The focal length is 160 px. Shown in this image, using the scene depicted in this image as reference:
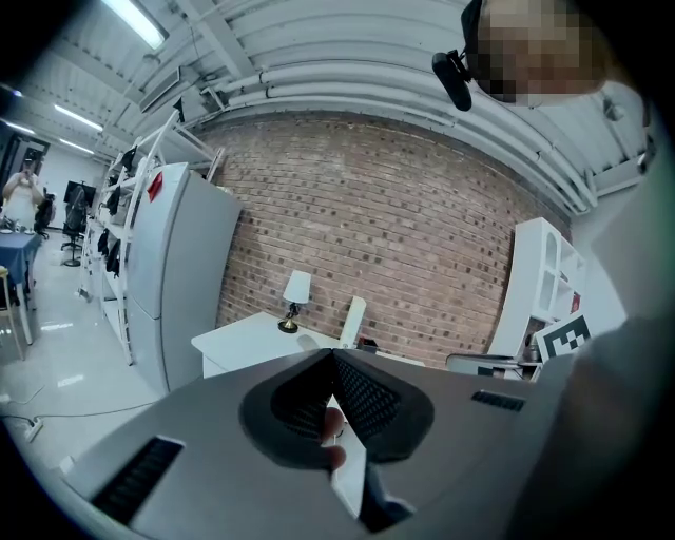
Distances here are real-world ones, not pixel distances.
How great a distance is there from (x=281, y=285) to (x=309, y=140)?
1.202 meters

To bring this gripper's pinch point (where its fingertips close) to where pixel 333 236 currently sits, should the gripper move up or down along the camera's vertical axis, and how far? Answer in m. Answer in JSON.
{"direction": "up", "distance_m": 0.281}

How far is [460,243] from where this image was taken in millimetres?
958

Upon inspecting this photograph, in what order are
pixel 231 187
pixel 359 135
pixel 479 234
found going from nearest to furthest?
pixel 479 234, pixel 359 135, pixel 231 187

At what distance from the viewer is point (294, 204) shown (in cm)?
110.1

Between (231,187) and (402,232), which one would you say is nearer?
(402,232)

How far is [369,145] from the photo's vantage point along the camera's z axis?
3.416 feet

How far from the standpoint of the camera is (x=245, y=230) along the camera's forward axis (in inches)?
45.32

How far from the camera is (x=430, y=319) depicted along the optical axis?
97.8 cm

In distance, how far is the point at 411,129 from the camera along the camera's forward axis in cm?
100.4

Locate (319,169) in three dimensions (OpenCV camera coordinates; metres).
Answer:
(-0.132, -0.767, 1.083)

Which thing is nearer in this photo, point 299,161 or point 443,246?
point 443,246

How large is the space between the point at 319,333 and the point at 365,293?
0.422 m

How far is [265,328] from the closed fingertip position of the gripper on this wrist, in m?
0.947

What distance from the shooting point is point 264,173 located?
1.142 metres

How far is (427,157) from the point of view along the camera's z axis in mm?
988

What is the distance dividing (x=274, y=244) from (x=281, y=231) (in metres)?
0.104

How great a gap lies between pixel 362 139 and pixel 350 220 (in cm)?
71.4

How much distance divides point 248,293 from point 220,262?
319 mm

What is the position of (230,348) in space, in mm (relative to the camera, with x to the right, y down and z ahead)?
(-476, 353, 595)

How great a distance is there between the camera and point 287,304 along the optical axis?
3.600ft

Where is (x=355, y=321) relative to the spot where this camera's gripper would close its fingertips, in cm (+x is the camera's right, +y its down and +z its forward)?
(9.2, 20.7, 67.5)

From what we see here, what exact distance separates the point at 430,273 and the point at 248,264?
1.333m

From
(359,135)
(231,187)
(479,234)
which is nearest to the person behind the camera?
(479,234)

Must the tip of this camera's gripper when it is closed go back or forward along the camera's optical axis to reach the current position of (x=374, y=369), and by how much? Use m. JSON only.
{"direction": "back", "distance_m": 0.032}

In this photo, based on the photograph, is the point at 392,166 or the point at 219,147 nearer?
the point at 392,166

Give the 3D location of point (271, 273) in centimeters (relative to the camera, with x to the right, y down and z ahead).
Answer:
(-47.4, 2.5, 111.5)
